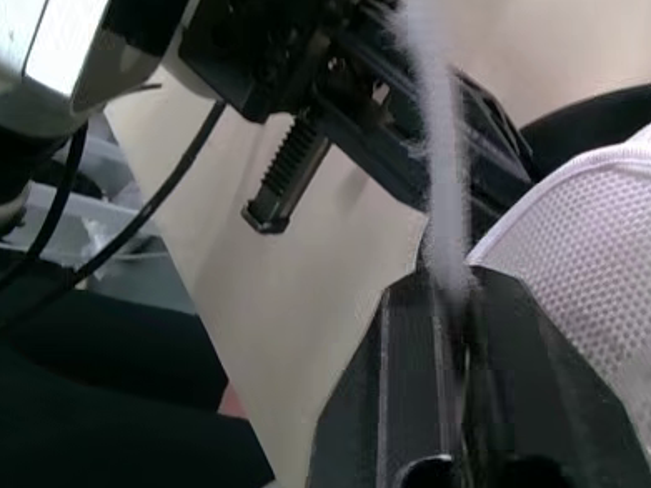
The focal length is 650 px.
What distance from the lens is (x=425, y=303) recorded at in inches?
3.26

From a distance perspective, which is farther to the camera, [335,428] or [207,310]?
[207,310]

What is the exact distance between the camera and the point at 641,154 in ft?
0.345

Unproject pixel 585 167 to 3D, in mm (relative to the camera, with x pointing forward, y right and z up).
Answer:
(112, 47, 14)

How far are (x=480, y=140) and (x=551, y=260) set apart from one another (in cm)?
4.4

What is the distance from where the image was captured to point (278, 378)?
23.0 centimetres

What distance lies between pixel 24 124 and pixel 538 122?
0.527ft

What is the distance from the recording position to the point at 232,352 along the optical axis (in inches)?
10.14

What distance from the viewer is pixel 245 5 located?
0.499ft

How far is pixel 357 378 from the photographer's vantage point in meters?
0.072

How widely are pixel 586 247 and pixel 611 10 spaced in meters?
0.081

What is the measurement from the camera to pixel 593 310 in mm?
98

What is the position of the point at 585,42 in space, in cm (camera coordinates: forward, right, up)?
(15.7, 6.6, 5.1)

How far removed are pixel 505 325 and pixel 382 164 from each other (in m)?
0.085

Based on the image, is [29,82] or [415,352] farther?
[29,82]

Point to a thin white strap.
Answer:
[445,179]

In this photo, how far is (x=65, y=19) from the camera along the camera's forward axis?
112 mm

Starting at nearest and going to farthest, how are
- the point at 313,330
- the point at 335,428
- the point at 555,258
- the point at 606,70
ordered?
the point at 335,428 < the point at 555,258 < the point at 606,70 < the point at 313,330
